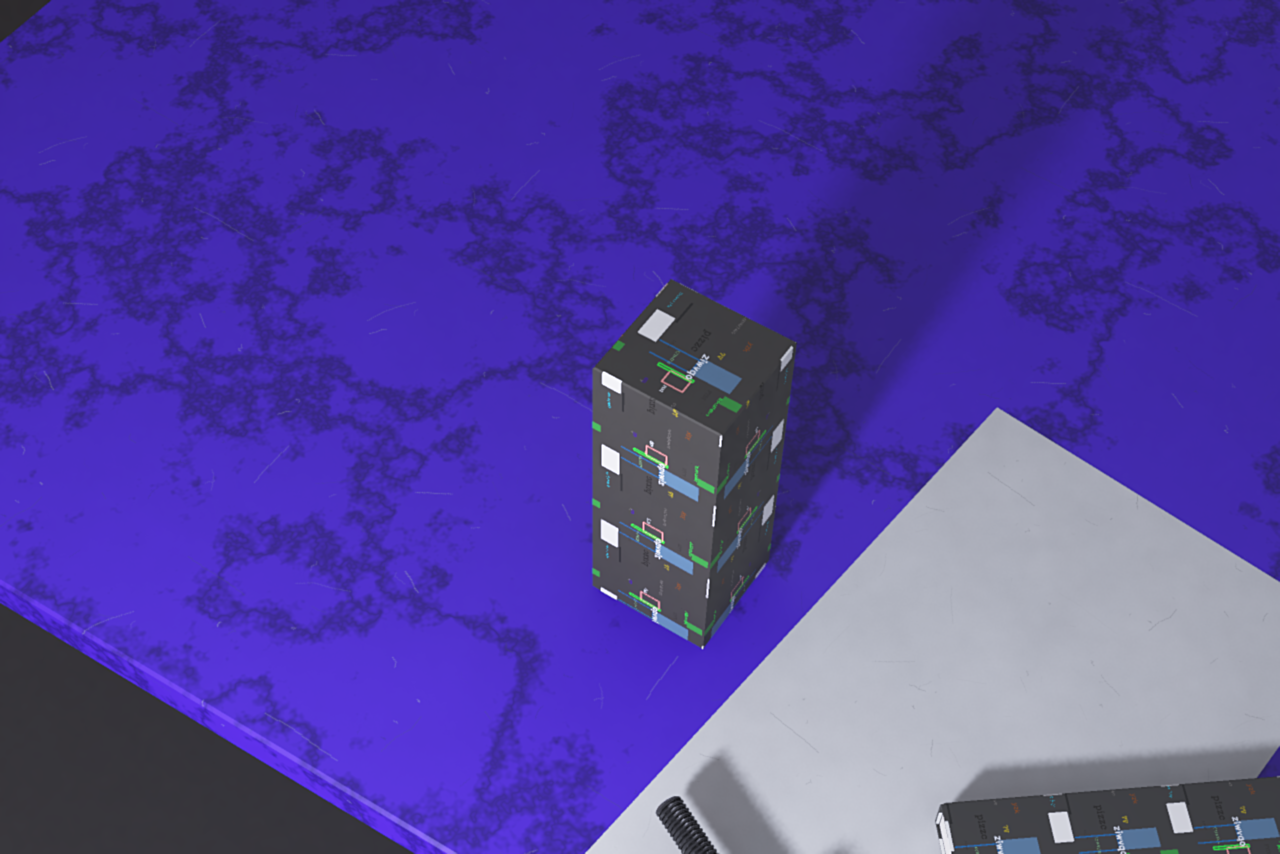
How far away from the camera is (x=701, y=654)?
3.603ft

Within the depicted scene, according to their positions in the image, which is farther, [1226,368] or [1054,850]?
[1226,368]

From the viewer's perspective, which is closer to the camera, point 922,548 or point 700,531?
point 700,531

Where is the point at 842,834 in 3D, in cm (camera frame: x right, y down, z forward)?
(10.5, 21.1, 103.5)

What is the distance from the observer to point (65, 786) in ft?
6.48

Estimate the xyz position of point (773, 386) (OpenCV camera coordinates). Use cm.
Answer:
(6.5, -2.0, 98.0)

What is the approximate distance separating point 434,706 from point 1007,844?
1.015ft

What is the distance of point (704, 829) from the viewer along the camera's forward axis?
1035 mm

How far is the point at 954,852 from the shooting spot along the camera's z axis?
3.303 ft

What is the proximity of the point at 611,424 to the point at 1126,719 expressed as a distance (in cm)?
33.1

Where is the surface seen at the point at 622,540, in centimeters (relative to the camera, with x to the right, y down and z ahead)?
(-0.9, 6.1, 106.7)

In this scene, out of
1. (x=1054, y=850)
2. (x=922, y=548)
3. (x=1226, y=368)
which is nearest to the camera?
(x=1054, y=850)

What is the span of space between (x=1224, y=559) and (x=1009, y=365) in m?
0.18

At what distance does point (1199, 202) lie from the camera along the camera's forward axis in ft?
4.30

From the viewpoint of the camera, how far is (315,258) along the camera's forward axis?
4.157 feet

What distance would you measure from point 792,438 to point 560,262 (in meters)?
0.20

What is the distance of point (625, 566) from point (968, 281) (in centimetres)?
32.8

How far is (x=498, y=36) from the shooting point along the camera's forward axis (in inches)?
54.90

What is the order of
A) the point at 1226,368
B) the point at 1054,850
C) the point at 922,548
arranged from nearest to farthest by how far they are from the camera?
the point at 1054,850
the point at 922,548
the point at 1226,368

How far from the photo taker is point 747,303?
4.106ft

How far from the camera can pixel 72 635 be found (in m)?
1.11

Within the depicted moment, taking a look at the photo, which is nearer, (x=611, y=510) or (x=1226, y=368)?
(x=611, y=510)

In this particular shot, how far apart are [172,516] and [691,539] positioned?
1.045ft
